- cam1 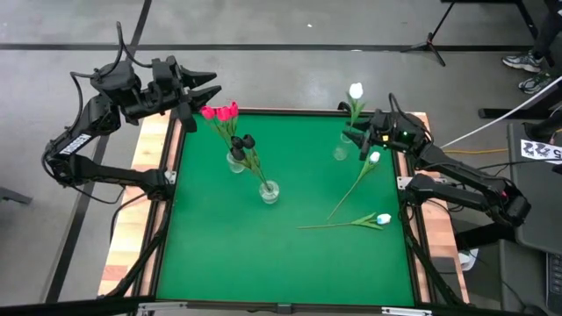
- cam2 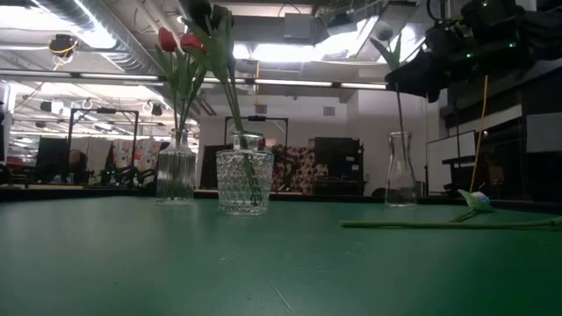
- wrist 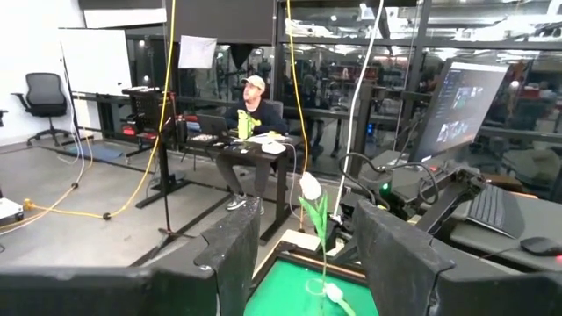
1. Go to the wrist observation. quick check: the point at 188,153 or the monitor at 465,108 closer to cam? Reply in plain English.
the monitor at 465,108
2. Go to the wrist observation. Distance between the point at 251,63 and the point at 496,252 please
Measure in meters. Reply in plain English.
Around 3.26 metres.
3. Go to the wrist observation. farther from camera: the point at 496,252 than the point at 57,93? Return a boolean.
false
